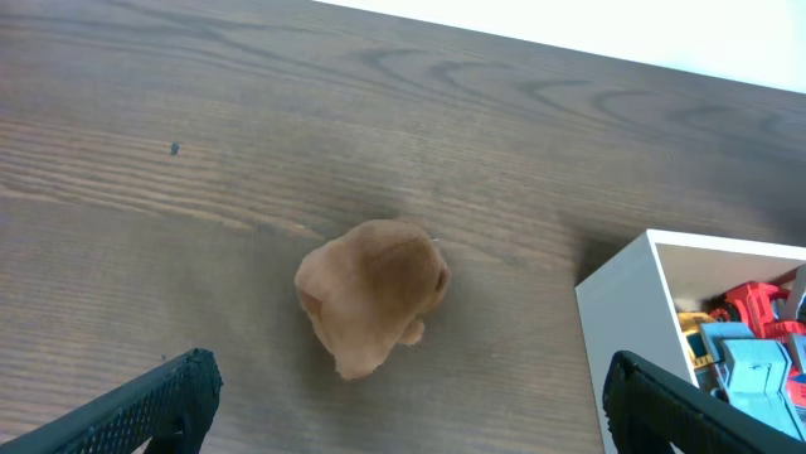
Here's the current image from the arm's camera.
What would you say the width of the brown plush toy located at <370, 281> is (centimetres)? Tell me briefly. Around 10 cm, I'd say.
